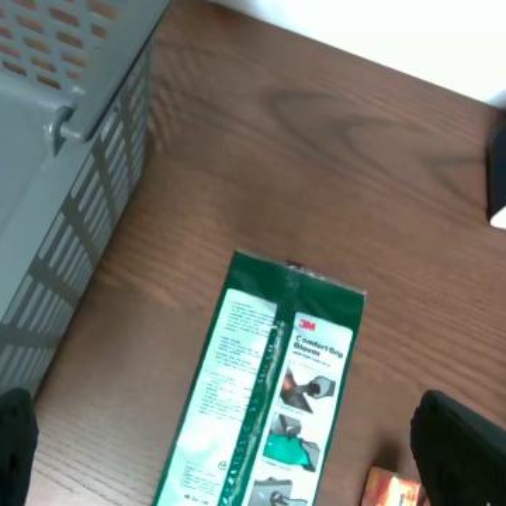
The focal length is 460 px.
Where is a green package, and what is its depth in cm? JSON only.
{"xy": [253, 436], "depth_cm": 40.5}
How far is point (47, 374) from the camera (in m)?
0.416
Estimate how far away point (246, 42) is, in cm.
52.9
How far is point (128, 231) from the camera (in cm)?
45.8
